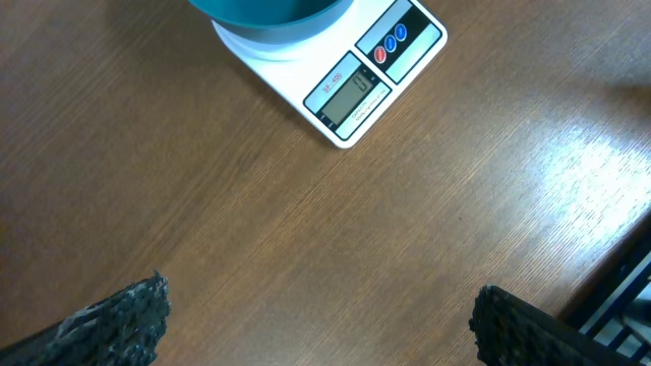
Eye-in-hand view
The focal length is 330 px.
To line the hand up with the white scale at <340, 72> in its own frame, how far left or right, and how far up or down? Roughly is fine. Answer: It's 13 millimetres right and 29 millimetres up.
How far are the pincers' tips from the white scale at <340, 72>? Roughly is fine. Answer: Around 254 millimetres to the white scale at <340, 72>.
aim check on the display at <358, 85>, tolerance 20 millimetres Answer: No
